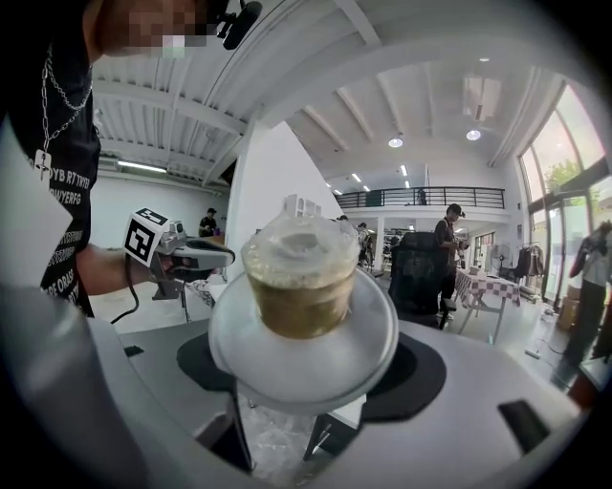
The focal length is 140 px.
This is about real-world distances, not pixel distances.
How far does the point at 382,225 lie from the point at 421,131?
4.506 m

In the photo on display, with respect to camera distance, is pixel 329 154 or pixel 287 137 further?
pixel 329 154

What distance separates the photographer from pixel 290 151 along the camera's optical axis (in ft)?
9.706

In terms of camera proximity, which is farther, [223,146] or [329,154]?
[329,154]

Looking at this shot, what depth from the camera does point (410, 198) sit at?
5387 millimetres

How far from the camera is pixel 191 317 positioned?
1195 mm

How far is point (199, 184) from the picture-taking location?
3.771m

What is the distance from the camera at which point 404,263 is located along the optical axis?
1196 mm

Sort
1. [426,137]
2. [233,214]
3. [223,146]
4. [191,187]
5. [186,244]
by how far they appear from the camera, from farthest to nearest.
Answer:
[426,137], [191,187], [223,146], [233,214], [186,244]

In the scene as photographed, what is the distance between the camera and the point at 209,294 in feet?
4.458

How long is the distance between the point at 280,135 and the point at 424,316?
3786 millimetres

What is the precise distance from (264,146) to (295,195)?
1355mm

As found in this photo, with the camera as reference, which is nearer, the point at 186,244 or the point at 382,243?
the point at 186,244

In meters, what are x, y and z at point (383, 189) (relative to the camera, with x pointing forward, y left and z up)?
(6.023, -3.522, 2.452)

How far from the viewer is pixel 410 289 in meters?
1.118

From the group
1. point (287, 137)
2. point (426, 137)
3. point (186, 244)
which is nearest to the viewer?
point (186, 244)

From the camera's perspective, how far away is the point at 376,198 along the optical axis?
6195mm

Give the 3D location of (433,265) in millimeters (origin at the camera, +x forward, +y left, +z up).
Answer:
(1016, -1094, -197)

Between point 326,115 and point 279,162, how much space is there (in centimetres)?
434.7

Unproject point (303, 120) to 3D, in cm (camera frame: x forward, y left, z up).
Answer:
(507.3, 17.7, 517.9)

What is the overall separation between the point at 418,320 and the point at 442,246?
665 mm

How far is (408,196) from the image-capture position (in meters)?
5.320

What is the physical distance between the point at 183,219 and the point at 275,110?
168.34 inches
